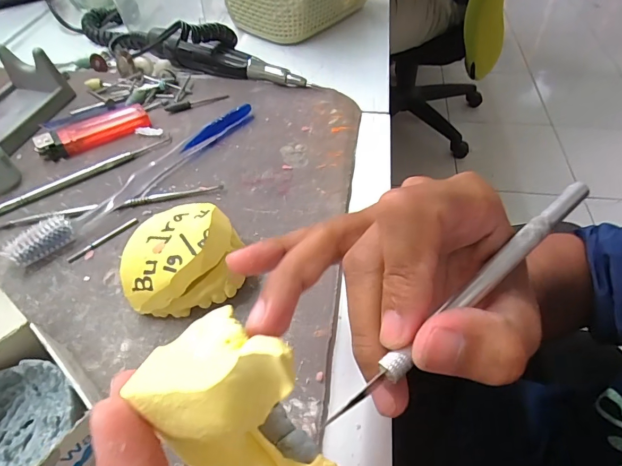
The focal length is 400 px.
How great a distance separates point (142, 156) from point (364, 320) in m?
0.23

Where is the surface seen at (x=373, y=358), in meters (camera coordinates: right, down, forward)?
(0.020, 0.041, 0.129)

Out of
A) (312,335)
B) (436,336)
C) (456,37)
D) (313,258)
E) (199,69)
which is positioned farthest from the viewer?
(456,37)

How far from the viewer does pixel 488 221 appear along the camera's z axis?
14.2 cm

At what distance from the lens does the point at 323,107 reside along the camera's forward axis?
0.33 m

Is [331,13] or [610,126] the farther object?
[610,126]

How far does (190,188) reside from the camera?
0.879 ft

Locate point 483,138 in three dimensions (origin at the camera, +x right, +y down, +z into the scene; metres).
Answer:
(0.641, -0.349, 1.474)

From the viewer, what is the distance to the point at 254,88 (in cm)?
34.4

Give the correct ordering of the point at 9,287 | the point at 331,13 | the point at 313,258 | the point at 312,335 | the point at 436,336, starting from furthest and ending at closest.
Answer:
the point at 331,13, the point at 9,287, the point at 312,335, the point at 313,258, the point at 436,336

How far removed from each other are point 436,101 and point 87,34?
4.578 ft

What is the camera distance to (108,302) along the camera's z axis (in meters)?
0.21

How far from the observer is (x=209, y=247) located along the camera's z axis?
19.3 centimetres

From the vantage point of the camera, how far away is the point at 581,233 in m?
0.35

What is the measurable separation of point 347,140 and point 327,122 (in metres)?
0.03

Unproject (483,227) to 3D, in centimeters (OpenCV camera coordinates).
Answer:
(6.2, -0.2, 14.2)

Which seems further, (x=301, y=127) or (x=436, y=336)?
(x=301, y=127)

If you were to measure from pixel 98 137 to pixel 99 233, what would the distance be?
3.76 inches

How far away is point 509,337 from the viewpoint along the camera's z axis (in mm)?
117

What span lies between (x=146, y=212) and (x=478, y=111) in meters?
1.66

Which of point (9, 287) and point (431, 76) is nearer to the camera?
point (9, 287)

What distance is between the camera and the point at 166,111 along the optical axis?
0.32 metres

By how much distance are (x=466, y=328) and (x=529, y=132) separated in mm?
1649
